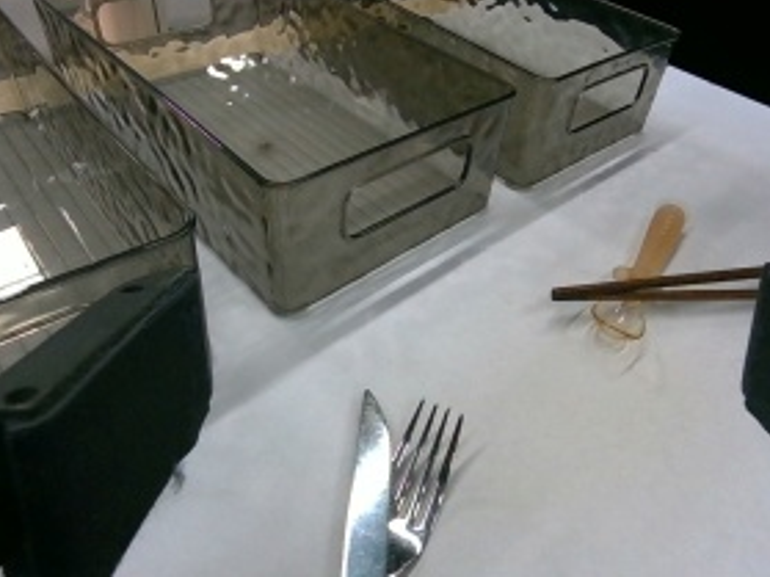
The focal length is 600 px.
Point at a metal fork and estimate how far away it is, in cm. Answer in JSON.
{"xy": [415, 481], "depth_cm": 22.5}
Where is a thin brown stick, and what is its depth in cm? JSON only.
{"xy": [575, 294], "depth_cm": 29.8}
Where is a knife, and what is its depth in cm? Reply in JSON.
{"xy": [368, 517], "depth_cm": 21.1}
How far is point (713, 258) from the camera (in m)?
0.35
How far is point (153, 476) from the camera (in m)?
0.07
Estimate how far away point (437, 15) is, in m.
0.57
